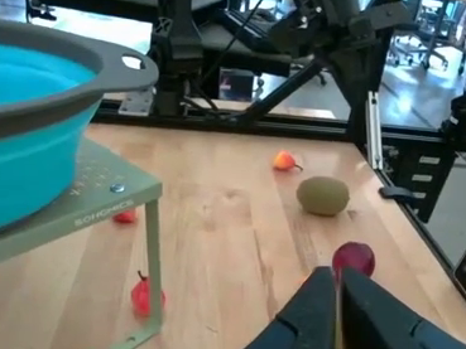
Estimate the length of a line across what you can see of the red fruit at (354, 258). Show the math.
Real size: about 4.5 cm
Opposite edges: (332, 262), (374, 256)
Apparent size = sqrt((374 - 332)^2 + (262 - 256)^2) = 42 px
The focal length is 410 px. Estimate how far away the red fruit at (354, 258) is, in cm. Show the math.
Distance = focal length * real size / apparent size = 410 * 4.5 / 42 = 43.9 cm
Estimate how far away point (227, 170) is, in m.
0.639
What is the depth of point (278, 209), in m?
0.566
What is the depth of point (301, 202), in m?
0.567
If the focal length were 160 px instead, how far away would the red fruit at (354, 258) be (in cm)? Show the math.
Distance = focal length * real size / apparent size = 160 * 4.5 / 42 = 17.1 cm
